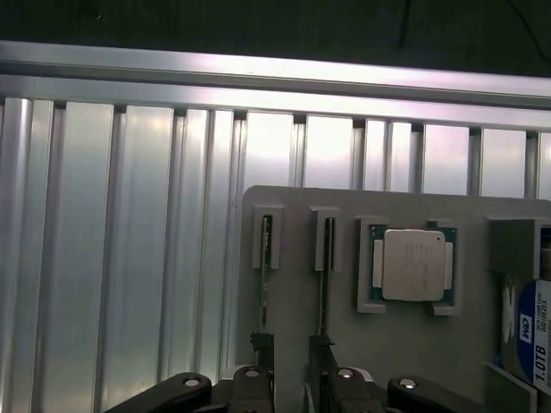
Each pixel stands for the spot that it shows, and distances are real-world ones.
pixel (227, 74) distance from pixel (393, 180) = 0.131 metres
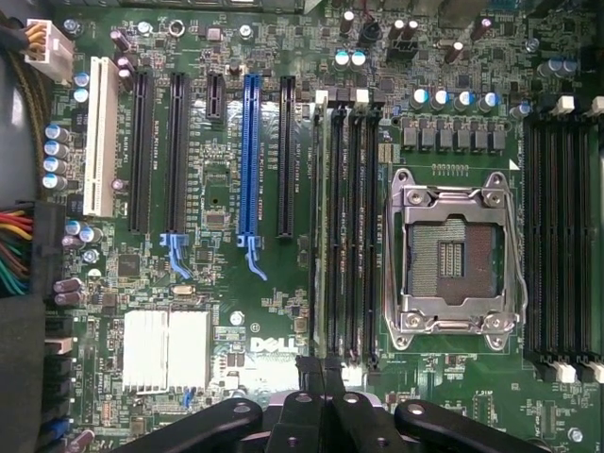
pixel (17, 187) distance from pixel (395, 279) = 0.211 metres
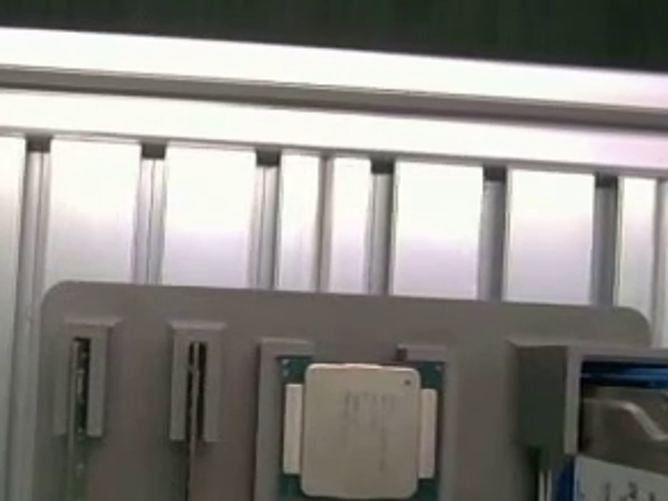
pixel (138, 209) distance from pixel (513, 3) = 1.054 metres
